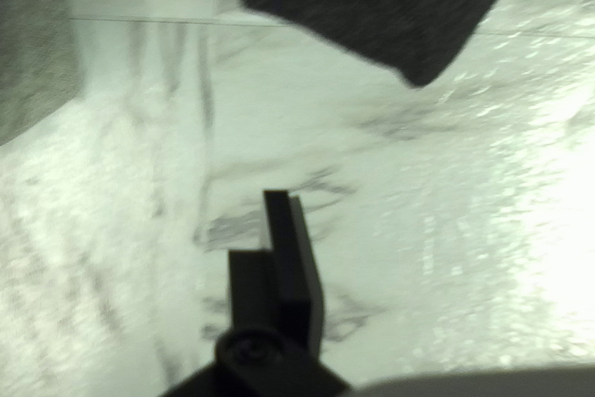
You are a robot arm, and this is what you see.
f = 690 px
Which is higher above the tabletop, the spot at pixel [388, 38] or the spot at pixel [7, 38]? spot at pixel [7, 38]
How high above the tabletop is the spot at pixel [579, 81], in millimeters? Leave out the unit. 0
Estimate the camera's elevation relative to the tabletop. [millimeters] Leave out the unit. 402
